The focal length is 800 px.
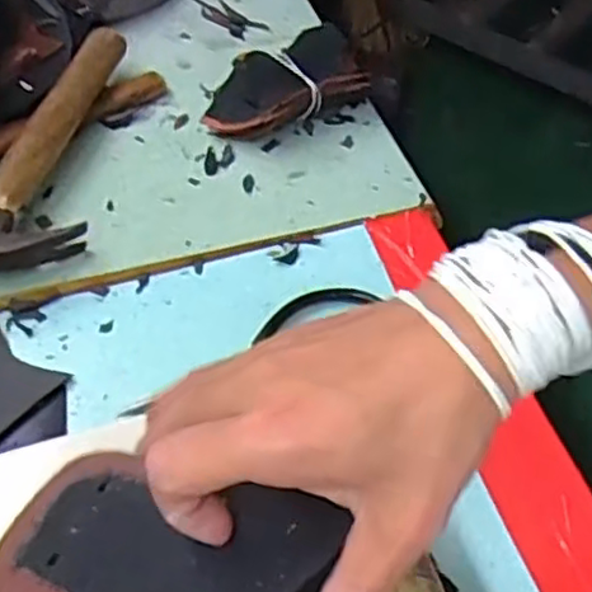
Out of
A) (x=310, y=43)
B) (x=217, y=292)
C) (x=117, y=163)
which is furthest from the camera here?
(x=310, y=43)

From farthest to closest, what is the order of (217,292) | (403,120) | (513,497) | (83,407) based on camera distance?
(403,120) > (217,292) > (83,407) > (513,497)

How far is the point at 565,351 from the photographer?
254 millimetres

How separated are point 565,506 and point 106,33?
1.686 feet

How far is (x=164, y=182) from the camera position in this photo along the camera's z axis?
25.34 inches

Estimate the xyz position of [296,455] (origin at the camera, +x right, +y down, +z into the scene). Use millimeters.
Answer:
(0, 49, 246)

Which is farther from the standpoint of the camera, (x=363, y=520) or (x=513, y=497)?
(x=513, y=497)

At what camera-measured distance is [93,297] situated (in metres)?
0.57

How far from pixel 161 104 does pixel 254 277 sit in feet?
0.67

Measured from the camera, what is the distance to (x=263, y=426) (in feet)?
0.82

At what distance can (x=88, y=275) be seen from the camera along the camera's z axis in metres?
0.57

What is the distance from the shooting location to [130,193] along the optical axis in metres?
0.63

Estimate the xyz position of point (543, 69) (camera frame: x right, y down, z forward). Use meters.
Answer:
(0.599, -0.549, 1.924)

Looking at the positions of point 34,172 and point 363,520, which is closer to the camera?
point 363,520

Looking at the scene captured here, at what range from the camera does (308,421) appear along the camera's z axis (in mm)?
247

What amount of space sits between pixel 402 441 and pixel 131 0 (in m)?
0.62

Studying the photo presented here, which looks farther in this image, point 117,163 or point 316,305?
point 117,163

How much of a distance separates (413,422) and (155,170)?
1.479 ft

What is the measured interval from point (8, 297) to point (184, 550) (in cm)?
34.4

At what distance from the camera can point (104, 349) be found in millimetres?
548

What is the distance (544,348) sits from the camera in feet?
0.82

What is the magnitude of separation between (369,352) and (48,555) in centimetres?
13.0

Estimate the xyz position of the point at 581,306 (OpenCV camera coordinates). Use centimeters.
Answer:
(9.2, 0.3, 25.4)
